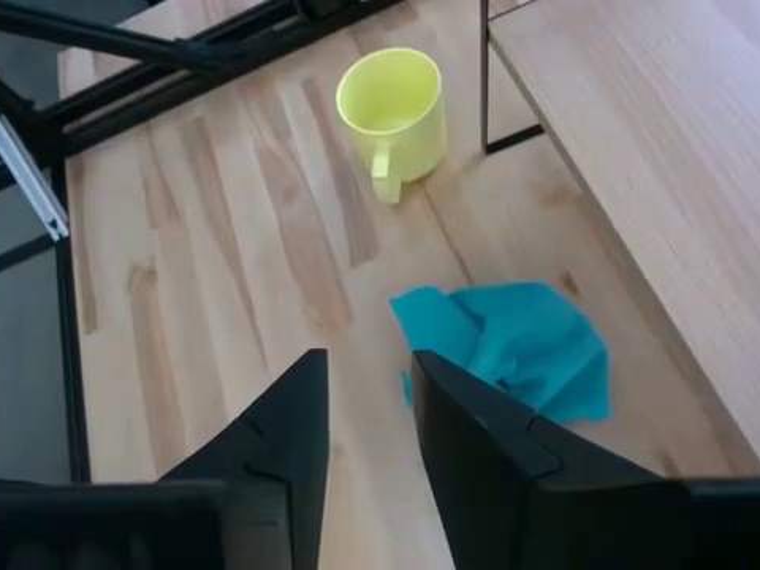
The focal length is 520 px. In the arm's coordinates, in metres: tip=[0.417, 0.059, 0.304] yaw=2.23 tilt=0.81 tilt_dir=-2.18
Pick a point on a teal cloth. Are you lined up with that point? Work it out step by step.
Teal cloth: pixel (510, 331)
Spot straight below the gripper: (473, 465)
Error right in the picture ≈ 0.035 m
Error up in the picture ≈ 0.080 m
Picture right, in the arm's axes = (cos(yaw), sin(yaw)) = (cos(2.23), sin(2.23)) = (-0.612, 0.790)
Picture up, in the arm's axes = (-sin(yaw), cos(yaw)) = (-0.790, -0.612)
Move = error right × picture right + error up × picture up = 0.035 × (-0.612, 0.790) + 0.080 × (-0.790, -0.612) = (-0.085, -0.021) m
Goal = tip + move = (0.417, 0.059) + (-0.085, -0.021) = (0.332, 0.038) m
Distance to move = √((-0.085)² + (-0.021)²) = 0.088 m
Lined up (within 0.02 m)? 0.088 ≥ 0.02, so no
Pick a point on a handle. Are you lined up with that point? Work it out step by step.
Handle: pixel (387, 182)
Spot straight below the gripper: (473, 465)
Error right in the picture ≈ -0.046 m
Error up in the picture ≈ 0.220 m
Picture right, in the arm's axes = (cos(yaw), sin(yaw)) = (cos(2.23), sin(2.23)) = (-0.612, 0.790)
Picture up, in the arm's axes = (-sin(yaw), cos(yaw)) = (-0.790, -0.612)
Move = error right × picture right + error up × picture up = -0.046 × (-0.612, 0.790) + 0.220 × (-0.790, -0.612) = (-0.146, -0.171) m
Goal = tip + move = (0.417, 0.059) + (-0.146, -0.171) = (0.271, -0.112) m
Distance to move = √((-0.146)² + (-0.171)²) = 0.225 m
Lined up (within 0.02 m)? 0.225 ≥ 0.02, so no
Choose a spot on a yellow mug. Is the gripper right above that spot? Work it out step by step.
Yellow mug: pixel (390, 105)
Spot straight below the gripper: (473, 465)
Error right in the picture ≈ -0.039 m
Error up in the picture ≈ 0.297 m
Picture right, in the arm's axes = (cos(yaw), sin(yaw)) = (cos(2.23), sin(2.23)) = (-0.612, 0.790)
Picture up, in the arm's axes = (-sin(yaw), cos(yaw)) = (-0.790, -0.612)
Move = error right × picture right + error up × picture up = -0.039 × (-0.612, 0.790) + 0.297 × (-0.790, -0.612) = (-0.211, -0.213) m
Goal = tip + move = (0.417, 0.059) + (-0.211, -0.213) = (0.206, -0.154) m
Distance to move = √((-0.211)² + (-0.213)²) = 0.300 m
Lined up (within 0.02 m)? 0.300 ≥ 0.02, so no
